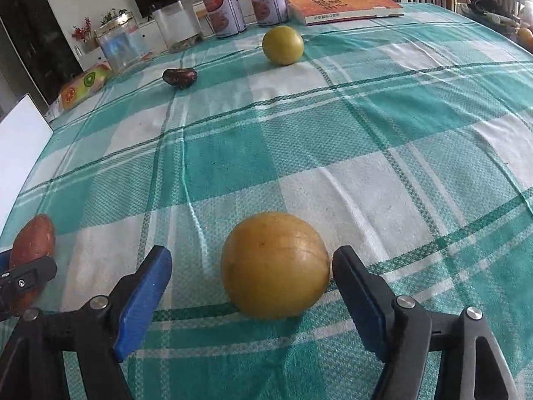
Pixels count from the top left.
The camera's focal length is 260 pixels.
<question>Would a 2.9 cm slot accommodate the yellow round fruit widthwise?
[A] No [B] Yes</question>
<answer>[A]</answer>
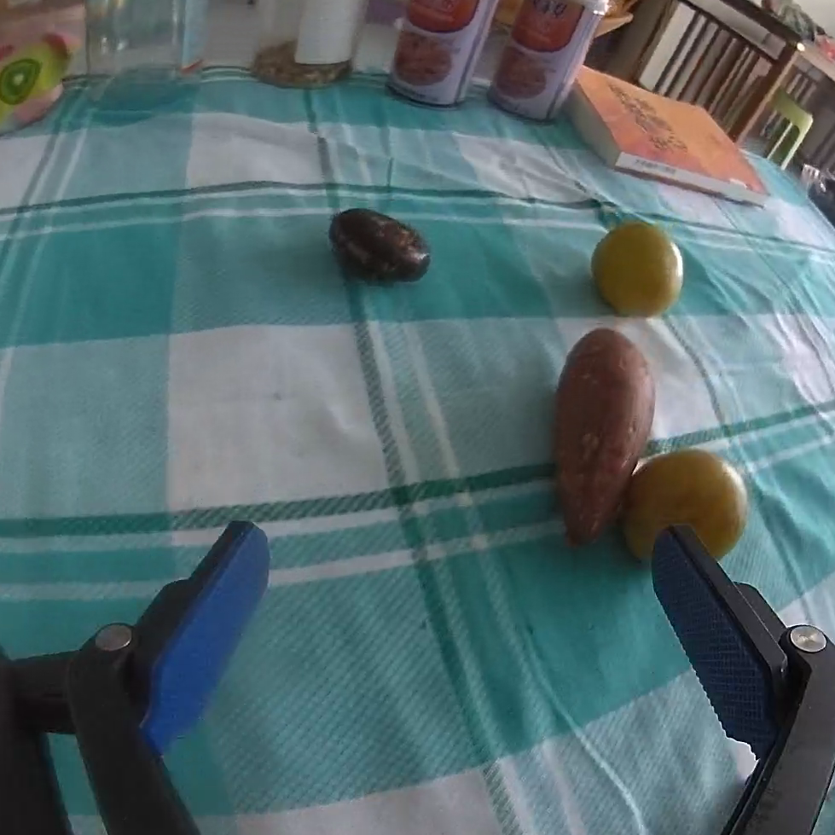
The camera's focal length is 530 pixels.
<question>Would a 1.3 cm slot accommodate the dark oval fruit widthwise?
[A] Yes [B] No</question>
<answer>[B]</answer>
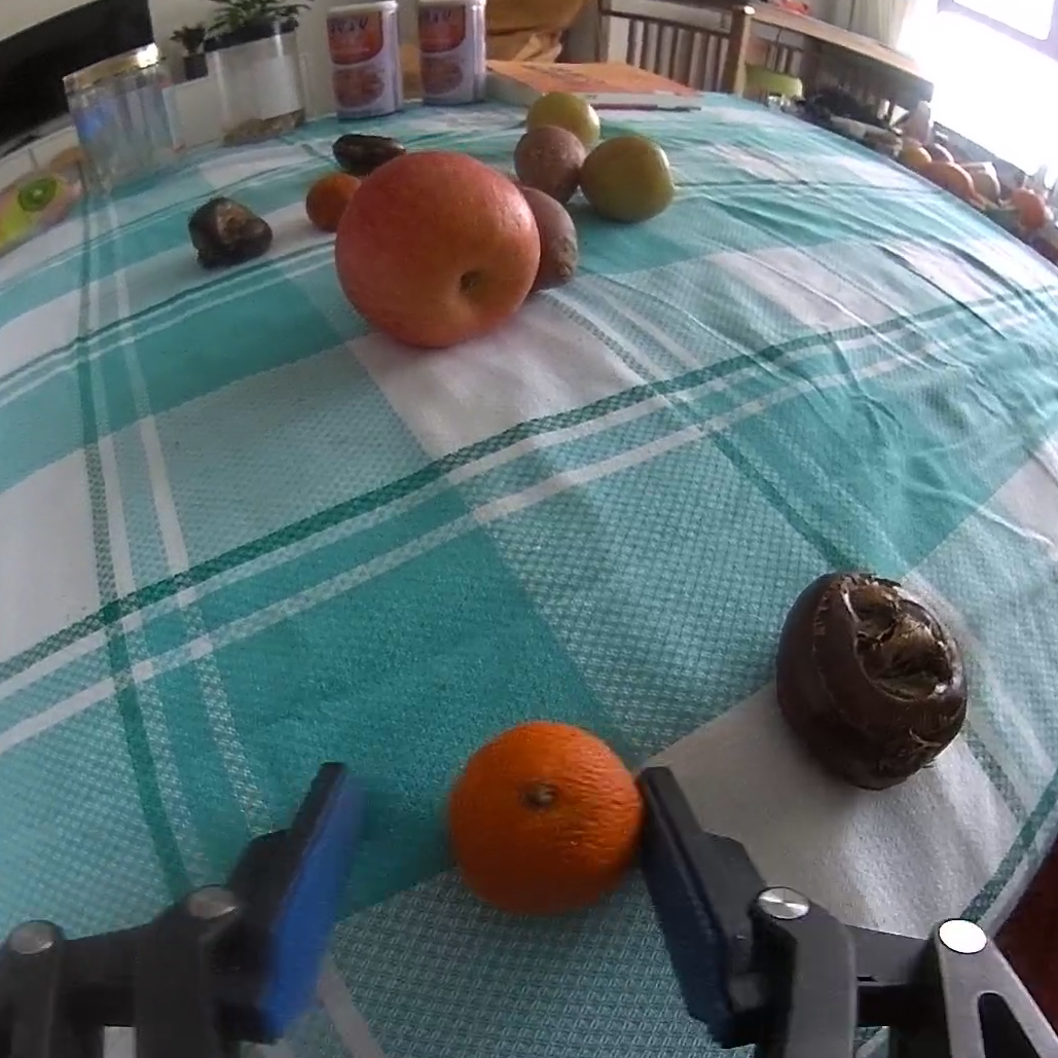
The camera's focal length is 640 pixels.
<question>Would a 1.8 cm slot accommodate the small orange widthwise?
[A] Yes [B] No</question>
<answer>[B]</answer>
